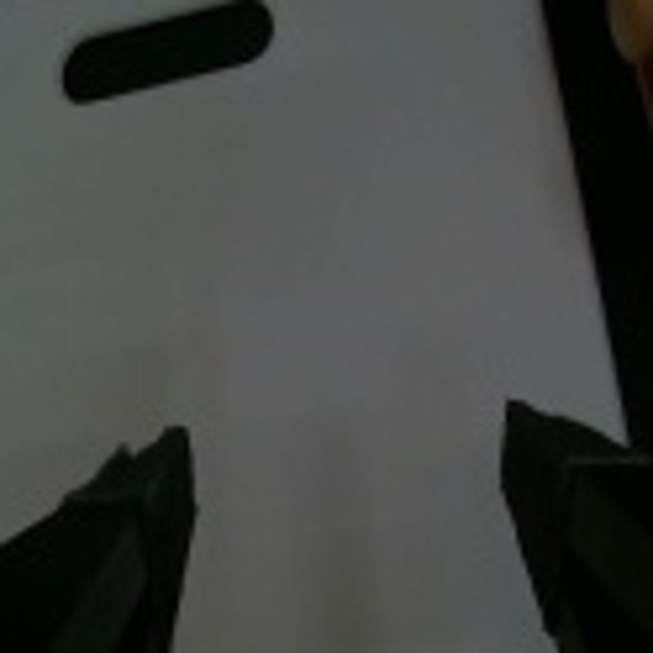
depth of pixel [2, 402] It's 25.6 centimetres away.
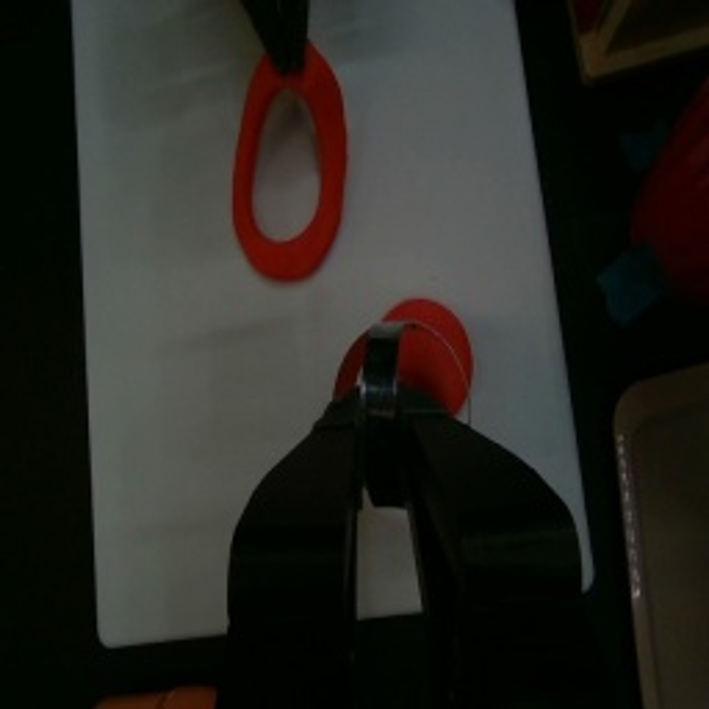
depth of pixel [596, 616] It's 20.0 centimetres away.
